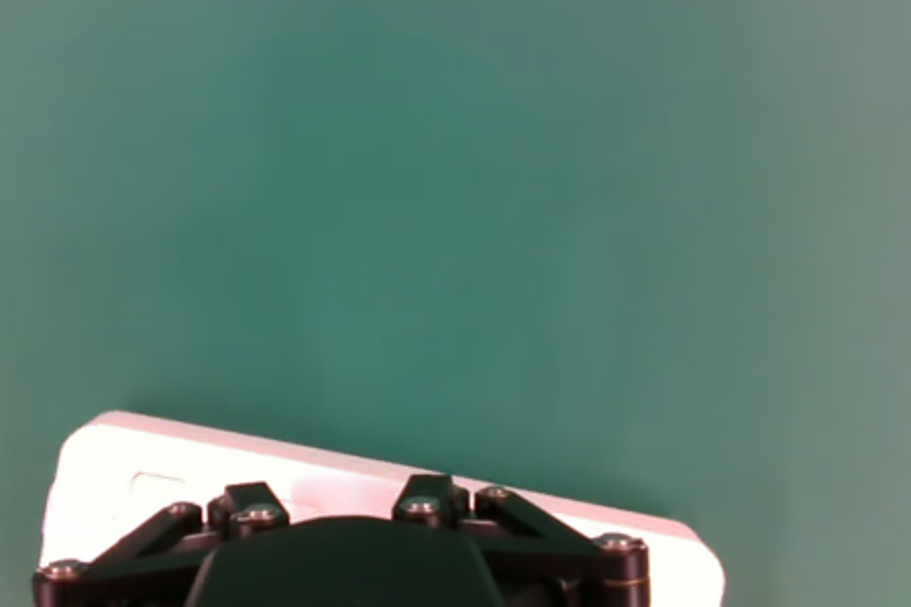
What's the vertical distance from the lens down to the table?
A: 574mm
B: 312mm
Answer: B
